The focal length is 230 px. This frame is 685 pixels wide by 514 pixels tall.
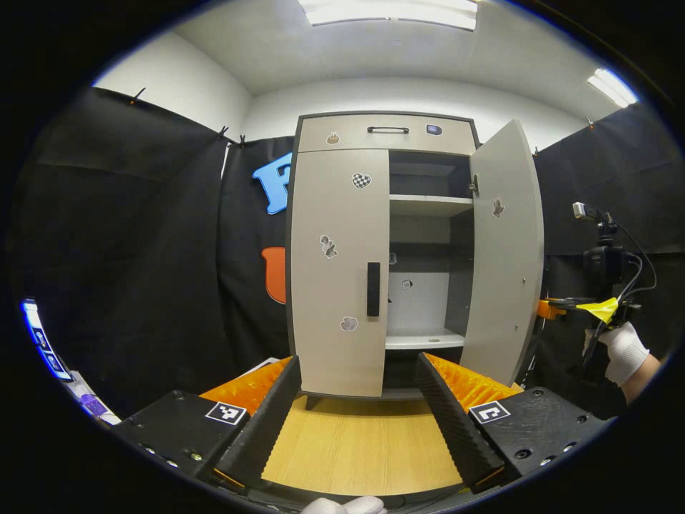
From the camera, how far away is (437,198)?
0.540m

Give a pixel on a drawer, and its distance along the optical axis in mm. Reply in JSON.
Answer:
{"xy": [386, 133], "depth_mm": 540}

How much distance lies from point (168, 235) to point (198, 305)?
382 mm

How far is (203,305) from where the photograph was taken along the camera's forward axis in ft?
2.954

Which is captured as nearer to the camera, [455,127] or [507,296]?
[507,296]

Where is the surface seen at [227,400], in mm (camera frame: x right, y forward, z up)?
(-60, 82, -80)

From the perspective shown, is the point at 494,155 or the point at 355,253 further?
the point at 355,253

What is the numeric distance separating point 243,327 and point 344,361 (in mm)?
725

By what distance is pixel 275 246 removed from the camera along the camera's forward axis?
1077 millimetres

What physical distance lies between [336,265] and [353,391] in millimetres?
440

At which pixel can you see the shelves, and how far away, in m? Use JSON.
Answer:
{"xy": [429, 205], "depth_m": 0.603}

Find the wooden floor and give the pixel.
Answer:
[359, 442]

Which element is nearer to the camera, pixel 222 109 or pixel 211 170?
pixel 211 170

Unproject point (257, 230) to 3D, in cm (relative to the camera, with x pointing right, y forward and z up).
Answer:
(-42.4, 108.1, 14.8)

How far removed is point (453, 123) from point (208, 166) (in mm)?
1057

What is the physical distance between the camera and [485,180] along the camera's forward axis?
43.1 centimetres

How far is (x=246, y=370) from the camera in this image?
1.077 metres

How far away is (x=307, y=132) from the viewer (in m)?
0.569

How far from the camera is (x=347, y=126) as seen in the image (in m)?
0.554

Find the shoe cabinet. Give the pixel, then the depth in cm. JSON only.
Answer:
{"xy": [384, 250], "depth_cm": 54.9}

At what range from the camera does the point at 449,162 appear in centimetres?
57.2
